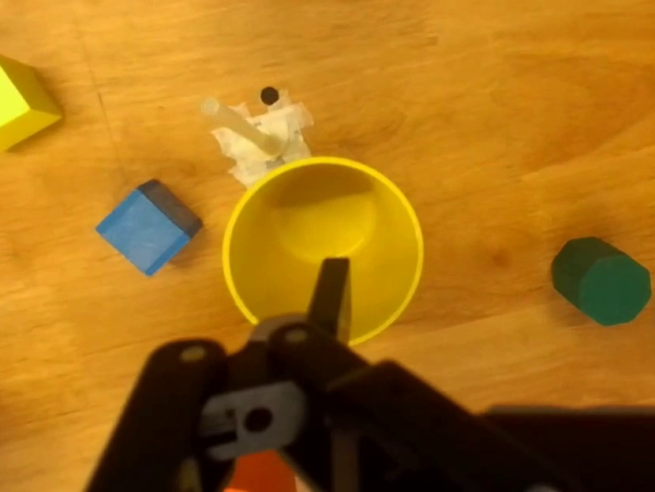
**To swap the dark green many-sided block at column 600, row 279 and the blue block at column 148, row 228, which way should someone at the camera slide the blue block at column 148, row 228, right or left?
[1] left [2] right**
[2]

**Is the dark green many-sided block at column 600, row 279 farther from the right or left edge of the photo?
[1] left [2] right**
[1]

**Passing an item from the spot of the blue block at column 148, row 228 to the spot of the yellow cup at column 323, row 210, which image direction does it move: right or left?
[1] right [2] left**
[1]

